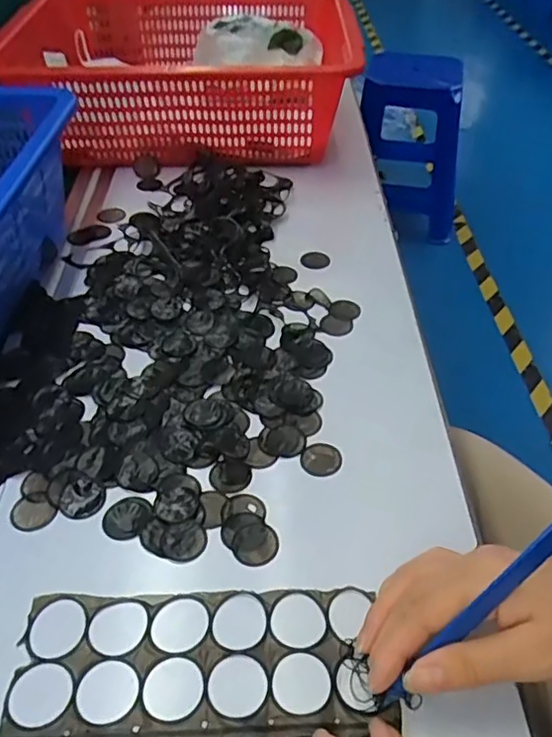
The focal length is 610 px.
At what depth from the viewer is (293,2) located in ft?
2.621

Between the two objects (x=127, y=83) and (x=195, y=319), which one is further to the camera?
(x=127, y=83)

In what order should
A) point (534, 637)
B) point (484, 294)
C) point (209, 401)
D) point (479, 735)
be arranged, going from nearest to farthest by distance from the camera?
point (534, 637) → point (479, 735) → point (209, 401) → point (484, 294)

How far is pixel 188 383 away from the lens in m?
0.467

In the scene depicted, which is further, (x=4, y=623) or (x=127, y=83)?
(x=127, y=83)

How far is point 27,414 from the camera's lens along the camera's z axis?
1.467ft

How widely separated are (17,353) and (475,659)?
398 millimetres

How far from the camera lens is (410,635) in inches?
11.09

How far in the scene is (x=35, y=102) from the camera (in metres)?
0.564

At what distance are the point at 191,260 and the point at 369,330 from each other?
18.4 centimetres

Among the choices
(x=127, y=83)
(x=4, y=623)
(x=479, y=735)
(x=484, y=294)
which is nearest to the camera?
(x=479, y=735)

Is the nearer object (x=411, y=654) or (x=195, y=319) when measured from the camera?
(x=411, y=654)

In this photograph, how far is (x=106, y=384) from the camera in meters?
0.465

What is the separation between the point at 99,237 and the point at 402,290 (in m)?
0.298

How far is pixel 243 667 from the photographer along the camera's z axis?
1.034 feet

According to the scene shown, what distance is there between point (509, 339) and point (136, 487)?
1425mm

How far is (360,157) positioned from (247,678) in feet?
1.904

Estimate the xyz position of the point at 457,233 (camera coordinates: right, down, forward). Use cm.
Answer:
(57.8, -42.7, 193.3)

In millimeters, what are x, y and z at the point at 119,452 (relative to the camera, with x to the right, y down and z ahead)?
(-105, 57, 414)

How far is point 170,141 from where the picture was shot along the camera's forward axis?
2.244 feet

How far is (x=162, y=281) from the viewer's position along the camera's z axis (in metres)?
0.555

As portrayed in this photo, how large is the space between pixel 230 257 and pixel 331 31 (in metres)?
0.357

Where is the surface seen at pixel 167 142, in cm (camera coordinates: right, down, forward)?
(-11.7, -24.5, 68.4)
